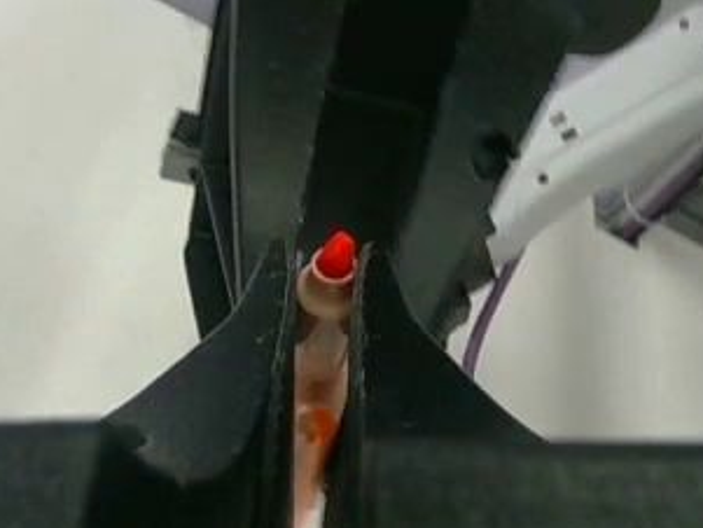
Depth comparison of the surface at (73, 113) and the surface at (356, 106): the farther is the surface at (73, 113).
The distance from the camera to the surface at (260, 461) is 68 mm.
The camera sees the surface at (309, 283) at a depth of 126 mm.
